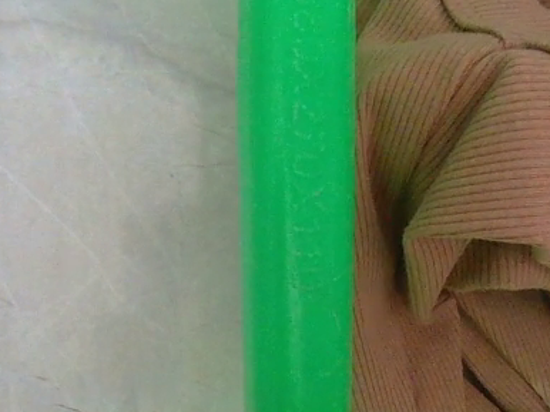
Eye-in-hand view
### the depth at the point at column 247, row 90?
7.7 centimeters

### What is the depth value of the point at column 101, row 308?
16.5 centimeters

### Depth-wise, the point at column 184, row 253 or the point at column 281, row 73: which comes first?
The point at column 281, row 73

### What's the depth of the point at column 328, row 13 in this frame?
7.3 centimeters

